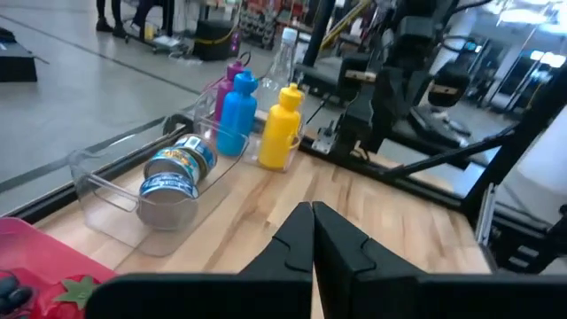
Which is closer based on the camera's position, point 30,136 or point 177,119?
point 177,119

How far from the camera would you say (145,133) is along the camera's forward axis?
2295 millimetres

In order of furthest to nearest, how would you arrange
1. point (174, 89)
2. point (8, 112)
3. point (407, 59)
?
point (174, 89), point (8, 112), point (407, 59)

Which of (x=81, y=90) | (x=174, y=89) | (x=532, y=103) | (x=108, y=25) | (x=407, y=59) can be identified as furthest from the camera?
(x=108, y=25)

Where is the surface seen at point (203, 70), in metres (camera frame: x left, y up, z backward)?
(1.212, 1.345, -4.200)

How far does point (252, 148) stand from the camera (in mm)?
735

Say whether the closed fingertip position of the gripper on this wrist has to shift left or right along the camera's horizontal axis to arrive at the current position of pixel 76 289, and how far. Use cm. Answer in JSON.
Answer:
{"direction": "left", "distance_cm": 21.1}

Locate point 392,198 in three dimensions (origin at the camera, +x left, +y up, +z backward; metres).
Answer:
(-0.268, -0.091, -0.724)

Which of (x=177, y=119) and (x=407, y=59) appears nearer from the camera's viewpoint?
(x=407, y=59)

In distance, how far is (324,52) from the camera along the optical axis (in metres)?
1.21

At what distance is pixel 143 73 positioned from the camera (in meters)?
3.40

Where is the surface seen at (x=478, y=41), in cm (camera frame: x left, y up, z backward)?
(-304.8, 191.0, -448.4)

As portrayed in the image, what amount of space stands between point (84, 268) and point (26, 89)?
2931mm

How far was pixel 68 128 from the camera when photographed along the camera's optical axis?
2059 millimetres

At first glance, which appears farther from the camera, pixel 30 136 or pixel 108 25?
pixel 108 25

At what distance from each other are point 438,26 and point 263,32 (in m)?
5.17

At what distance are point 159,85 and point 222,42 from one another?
1865 mm

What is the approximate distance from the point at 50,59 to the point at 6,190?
2.22 metres

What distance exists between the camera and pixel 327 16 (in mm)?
1054

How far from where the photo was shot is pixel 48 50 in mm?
3177

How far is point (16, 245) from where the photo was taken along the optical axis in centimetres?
32.2

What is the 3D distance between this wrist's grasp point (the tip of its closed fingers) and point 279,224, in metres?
0.42

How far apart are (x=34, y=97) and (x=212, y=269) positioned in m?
2.78

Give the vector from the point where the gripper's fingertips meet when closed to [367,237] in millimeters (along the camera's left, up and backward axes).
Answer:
(-12, -1, 33)

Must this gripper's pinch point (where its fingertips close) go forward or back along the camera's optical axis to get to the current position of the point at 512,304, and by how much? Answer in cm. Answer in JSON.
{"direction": "back", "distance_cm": 7.3}

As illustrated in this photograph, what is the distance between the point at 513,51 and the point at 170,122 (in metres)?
5.47

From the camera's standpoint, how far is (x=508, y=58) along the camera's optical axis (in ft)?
14.38
